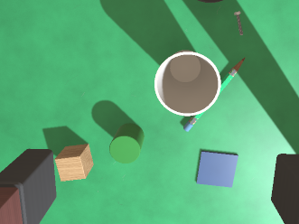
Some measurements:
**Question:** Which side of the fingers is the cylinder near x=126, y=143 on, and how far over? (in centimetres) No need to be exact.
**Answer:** Left by 6 cm

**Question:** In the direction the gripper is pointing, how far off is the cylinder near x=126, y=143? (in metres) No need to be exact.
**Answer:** Roughly 0.25 m

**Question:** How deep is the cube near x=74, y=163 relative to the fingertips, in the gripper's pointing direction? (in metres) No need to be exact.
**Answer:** Roughly 0.26 m

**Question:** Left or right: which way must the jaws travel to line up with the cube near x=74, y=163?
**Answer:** Left

